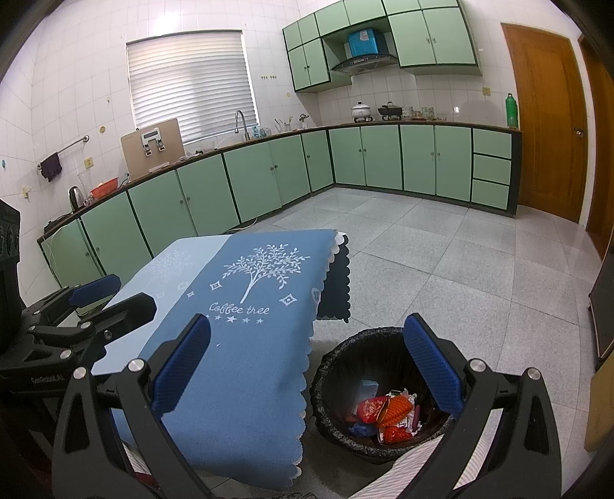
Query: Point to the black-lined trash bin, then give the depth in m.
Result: (334, 368), 0.50 m
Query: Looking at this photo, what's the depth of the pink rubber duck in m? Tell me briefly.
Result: I can't spot any pink rubber duck.
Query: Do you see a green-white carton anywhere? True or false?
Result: false
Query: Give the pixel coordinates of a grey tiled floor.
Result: (441, 268)
